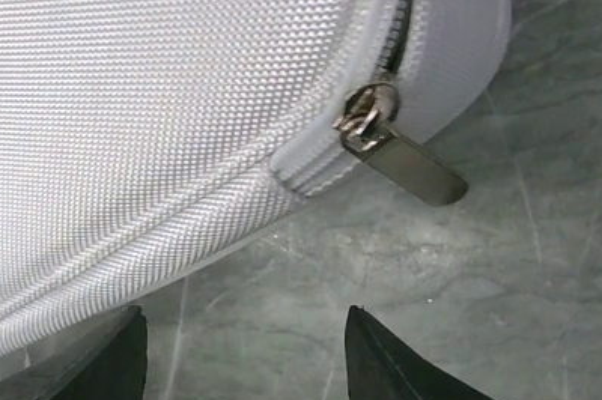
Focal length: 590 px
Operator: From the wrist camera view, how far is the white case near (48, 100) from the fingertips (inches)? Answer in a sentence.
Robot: Right now, the white case near (48, 100) is 2.9 in from the gripper tips.
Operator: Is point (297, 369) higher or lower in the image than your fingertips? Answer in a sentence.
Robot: In the image, point (297, 369) appears lower than the fingertips.
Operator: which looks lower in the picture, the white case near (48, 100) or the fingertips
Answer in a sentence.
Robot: The fingertips are lower in the picture.
